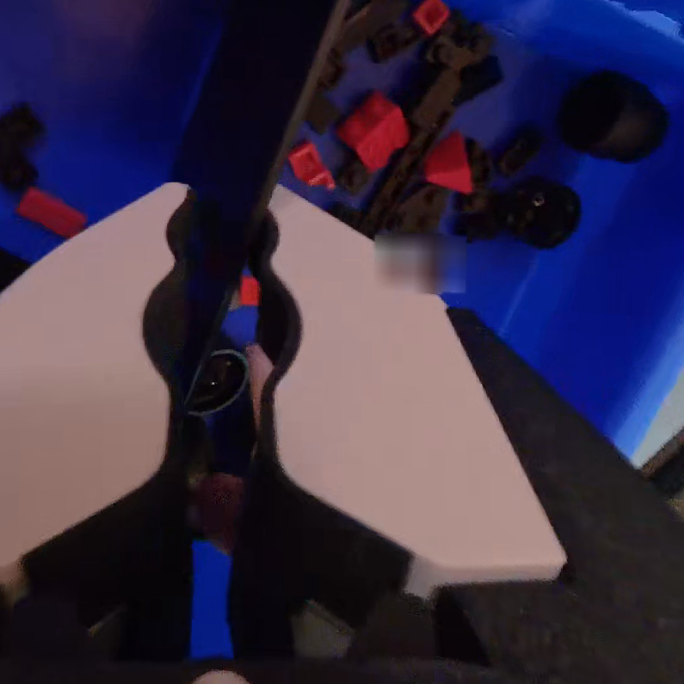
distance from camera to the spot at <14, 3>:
13.9cm
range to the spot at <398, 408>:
8.4cm
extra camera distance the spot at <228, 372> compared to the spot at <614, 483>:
12.0cm
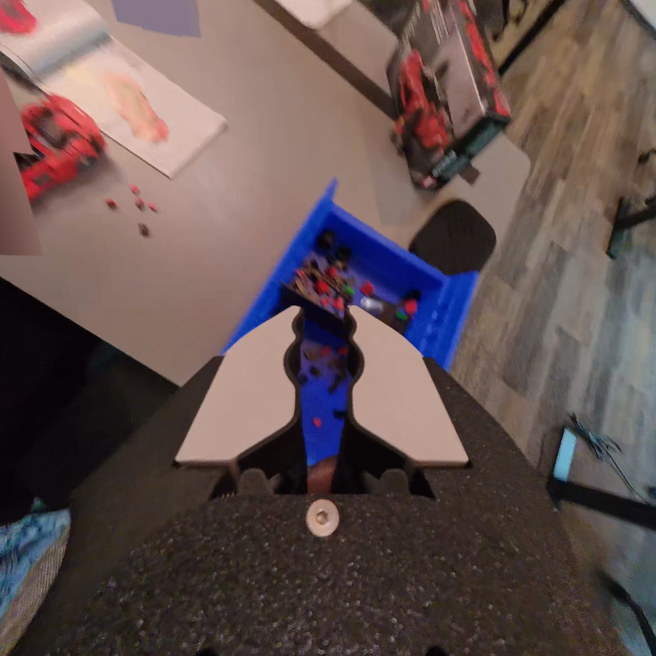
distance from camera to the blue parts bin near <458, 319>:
32.4cm
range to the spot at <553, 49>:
212.5cm
